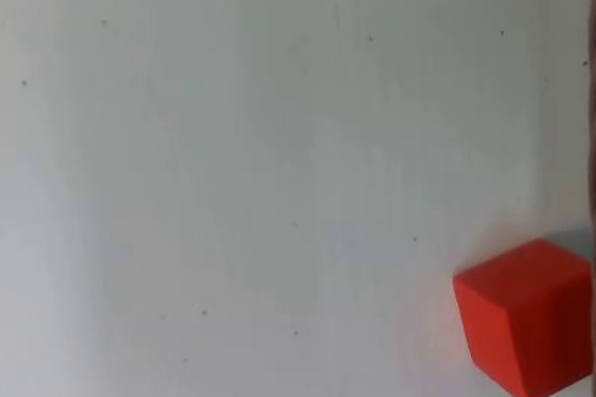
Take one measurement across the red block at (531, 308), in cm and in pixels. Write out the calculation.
Actual size ≈ 4.2 cm
Endpoints: (517, 244), (552, 394)
Apparent size = √((552 - 517)² + (394 - 244)²) = 154 px
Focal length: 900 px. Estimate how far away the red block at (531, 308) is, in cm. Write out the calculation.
Depth = focal length × actual size / apparent size = 900 × 4.2 / 154 = 24.5 cm
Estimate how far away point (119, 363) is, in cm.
21.7
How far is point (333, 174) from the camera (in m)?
0.231
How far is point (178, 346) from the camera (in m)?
0.222
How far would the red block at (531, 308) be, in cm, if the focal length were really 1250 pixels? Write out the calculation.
Depth = focal length × actual size / apparent size = 1250 × 4.2 / 154 = 34.1 cm
